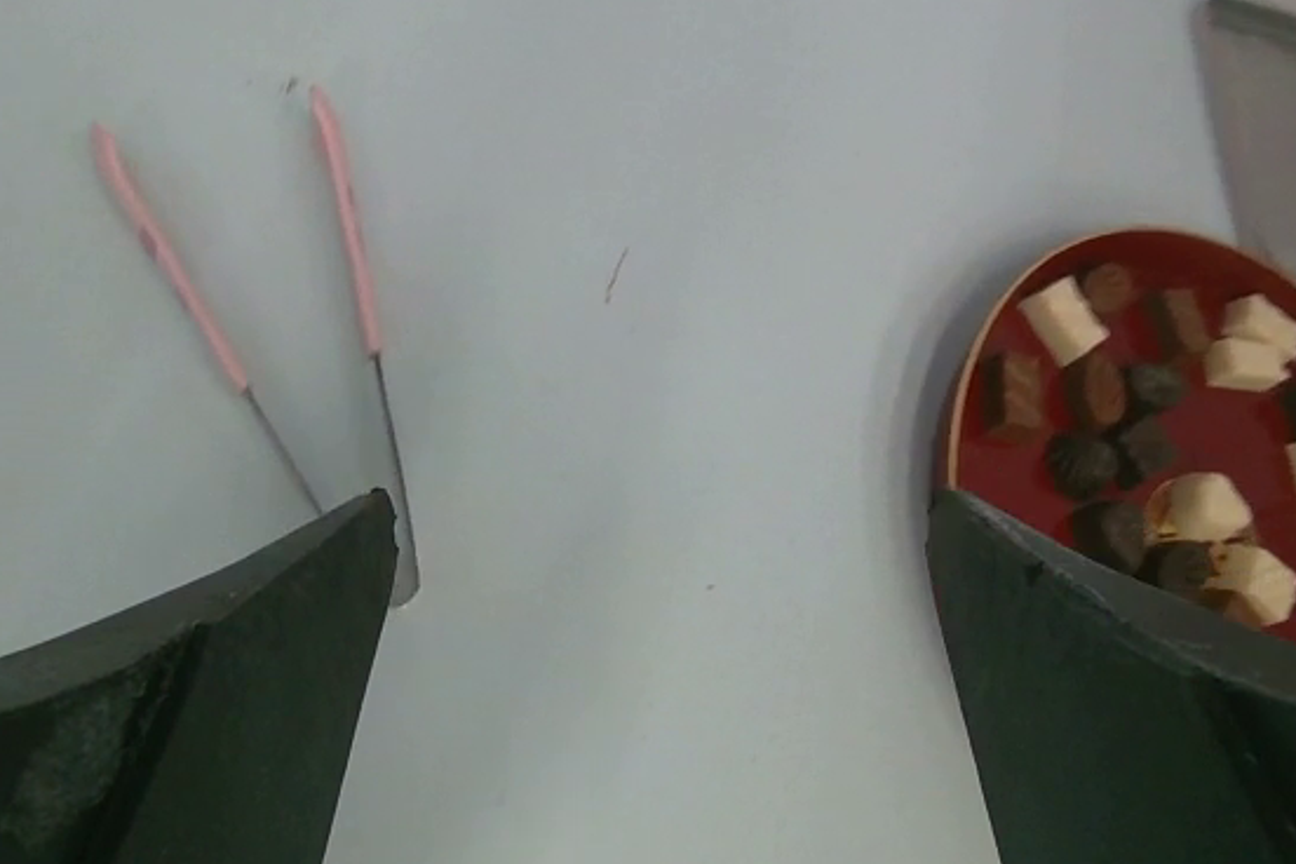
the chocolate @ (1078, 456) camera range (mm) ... 385
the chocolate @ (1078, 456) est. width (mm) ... 28
